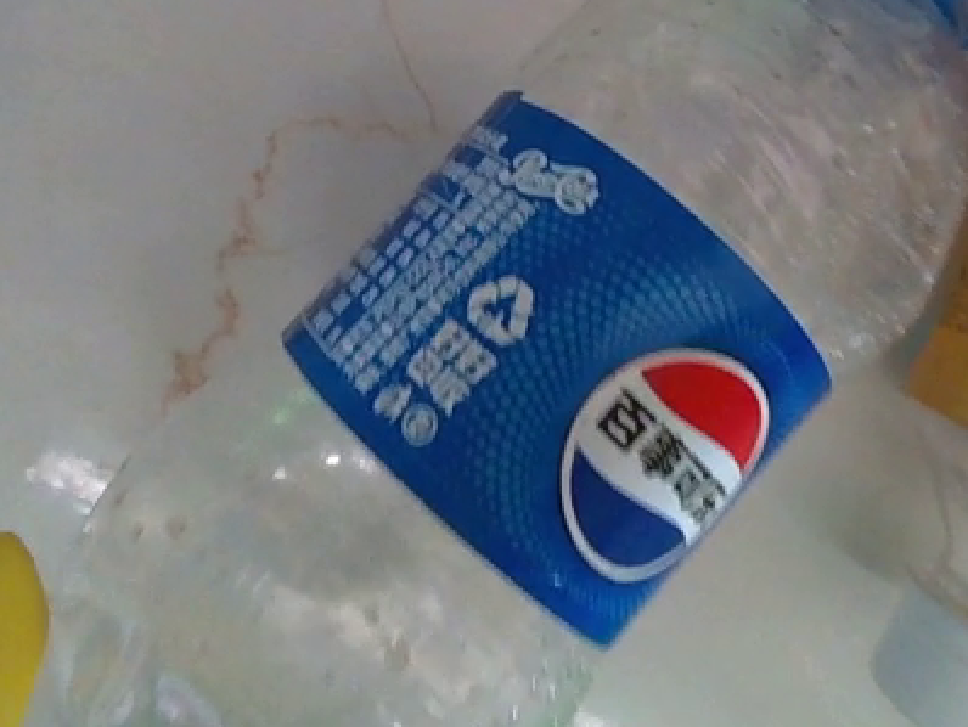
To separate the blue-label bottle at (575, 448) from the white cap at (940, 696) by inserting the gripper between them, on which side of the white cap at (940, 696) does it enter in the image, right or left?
Left

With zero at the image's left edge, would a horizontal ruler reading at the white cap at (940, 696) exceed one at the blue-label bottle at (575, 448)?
Yes

